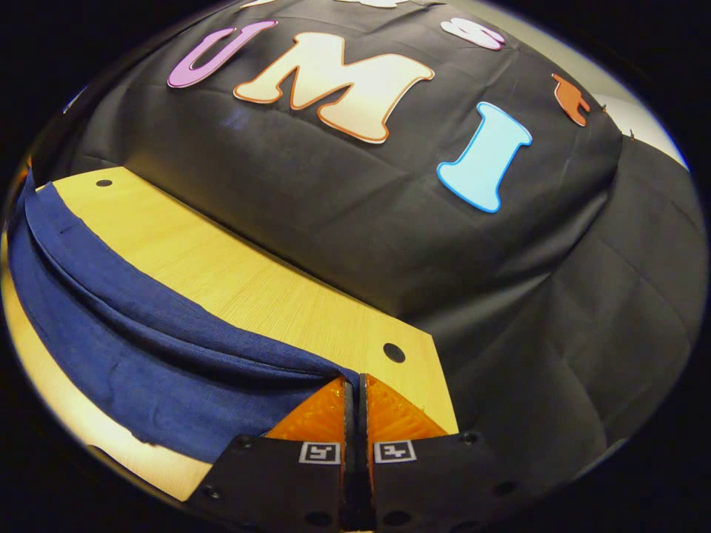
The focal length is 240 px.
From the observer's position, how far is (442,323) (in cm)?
60.2

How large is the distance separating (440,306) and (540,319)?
1.099 ft

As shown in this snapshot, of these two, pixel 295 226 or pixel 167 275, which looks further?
pixel 295 226

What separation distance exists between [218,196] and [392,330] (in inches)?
19.44

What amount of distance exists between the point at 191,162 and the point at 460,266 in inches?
23.49

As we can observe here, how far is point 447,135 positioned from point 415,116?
0.064m

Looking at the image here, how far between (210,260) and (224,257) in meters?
0.033

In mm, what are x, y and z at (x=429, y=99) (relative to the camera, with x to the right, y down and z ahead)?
(121, -315, 283)

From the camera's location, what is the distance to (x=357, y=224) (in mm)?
408

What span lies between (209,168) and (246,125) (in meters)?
0.114

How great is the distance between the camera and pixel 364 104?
0.952 ft

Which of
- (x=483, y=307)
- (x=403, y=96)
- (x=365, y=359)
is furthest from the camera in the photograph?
(x=483, y=307)

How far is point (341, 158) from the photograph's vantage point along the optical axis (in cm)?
34.0

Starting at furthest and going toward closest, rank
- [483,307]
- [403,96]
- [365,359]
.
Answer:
[483,307] > [365,359] > [403,96]

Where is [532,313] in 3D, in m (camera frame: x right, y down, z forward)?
(0.526, 0.155, 0.548)

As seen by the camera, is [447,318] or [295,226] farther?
[447,318]

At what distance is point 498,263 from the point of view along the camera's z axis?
1.524ft

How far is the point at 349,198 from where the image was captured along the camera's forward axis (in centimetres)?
38.0

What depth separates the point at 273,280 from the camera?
0.439m

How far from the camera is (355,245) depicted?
0.432m

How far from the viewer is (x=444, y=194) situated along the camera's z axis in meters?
0.372

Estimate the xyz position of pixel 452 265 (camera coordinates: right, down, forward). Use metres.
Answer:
(0.199, -0.003, 0.460)

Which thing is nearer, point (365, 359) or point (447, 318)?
point (365, 359)
